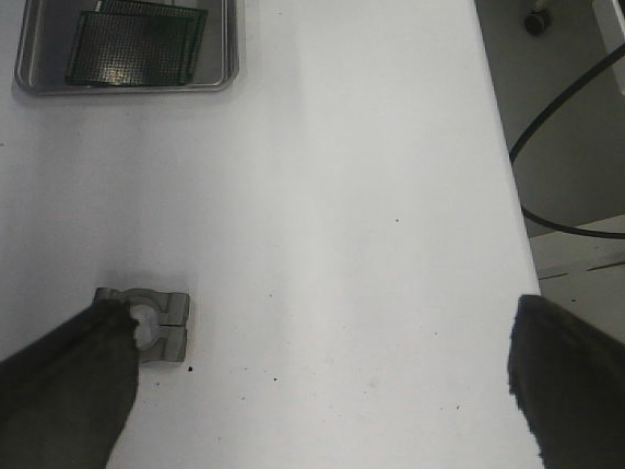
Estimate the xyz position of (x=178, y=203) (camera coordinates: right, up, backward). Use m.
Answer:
(-0.087, 0.020, -0.352)

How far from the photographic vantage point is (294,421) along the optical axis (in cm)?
31.1

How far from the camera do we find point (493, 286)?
0.342 meters

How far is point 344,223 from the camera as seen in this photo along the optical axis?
352mm

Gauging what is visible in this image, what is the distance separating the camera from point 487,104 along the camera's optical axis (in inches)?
15.20

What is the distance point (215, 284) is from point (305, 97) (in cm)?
14.7

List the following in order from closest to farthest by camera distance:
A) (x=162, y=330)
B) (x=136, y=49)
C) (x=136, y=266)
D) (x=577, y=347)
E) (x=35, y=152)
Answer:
1. (x=577, y=347)
2. (x=162, y=330)
3. (x=136, y=266)
4. (x=35, y=152)
5. (x=136, y=49)

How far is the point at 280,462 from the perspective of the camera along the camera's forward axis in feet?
0.999

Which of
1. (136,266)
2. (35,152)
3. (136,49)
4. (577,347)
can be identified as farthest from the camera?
(136,49)

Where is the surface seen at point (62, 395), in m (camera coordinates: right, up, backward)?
(-0.039, -0.025, -0.087)

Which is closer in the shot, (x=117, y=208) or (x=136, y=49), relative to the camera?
(x=117, y=208)

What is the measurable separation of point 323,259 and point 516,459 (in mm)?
157

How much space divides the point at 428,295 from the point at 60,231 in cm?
23.4

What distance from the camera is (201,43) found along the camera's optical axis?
15.36 inches

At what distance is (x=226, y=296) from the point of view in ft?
1.092

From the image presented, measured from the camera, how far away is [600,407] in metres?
0.083

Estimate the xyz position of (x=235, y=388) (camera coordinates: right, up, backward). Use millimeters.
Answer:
(-44, -88, -315)

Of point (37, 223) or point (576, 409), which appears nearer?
point (576, 409)

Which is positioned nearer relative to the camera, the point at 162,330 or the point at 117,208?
the point at 162,330

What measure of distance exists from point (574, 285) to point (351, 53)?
0.531 metres

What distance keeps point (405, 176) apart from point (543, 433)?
0.900 ft

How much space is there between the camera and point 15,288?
329mm

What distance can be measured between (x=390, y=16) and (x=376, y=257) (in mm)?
192
